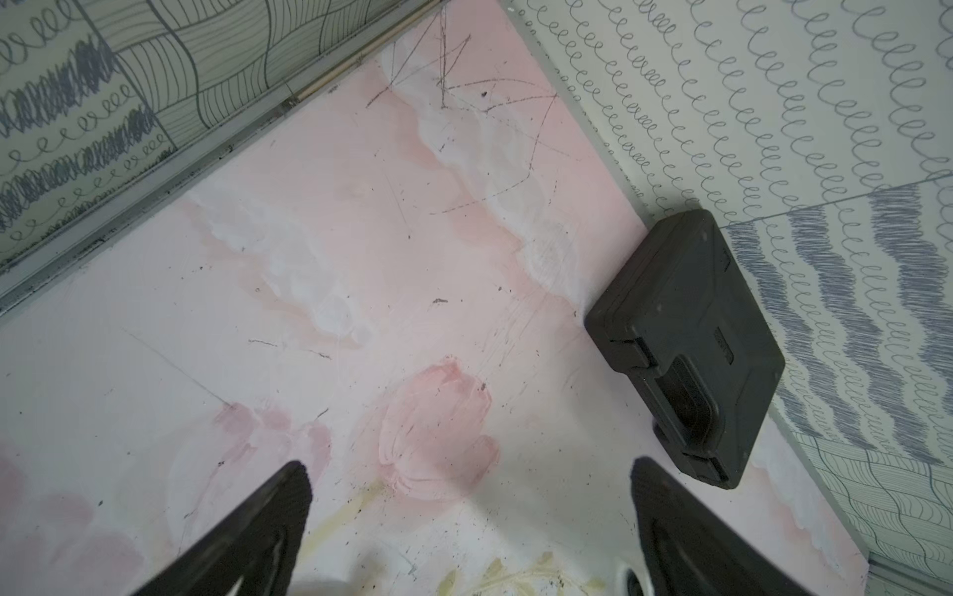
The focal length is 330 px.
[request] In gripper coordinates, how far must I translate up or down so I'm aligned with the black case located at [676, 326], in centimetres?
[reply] Down 8.9 centimeters
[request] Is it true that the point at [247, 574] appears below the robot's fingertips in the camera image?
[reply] Yes
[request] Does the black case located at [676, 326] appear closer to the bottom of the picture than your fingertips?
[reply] No
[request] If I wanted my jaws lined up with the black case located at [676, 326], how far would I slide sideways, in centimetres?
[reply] Right 20.3 centimeters
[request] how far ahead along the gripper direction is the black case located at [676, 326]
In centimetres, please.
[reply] ~21.6 centimeters
